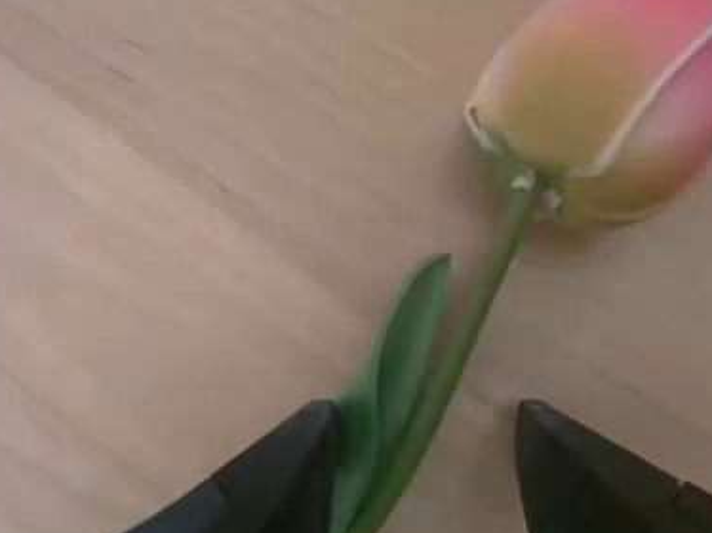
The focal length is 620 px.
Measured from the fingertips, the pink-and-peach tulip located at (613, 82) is 6 centimetres away.
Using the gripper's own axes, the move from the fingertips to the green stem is 1 centimetre to the left, 1 centimetre down and 1 centimetre back.
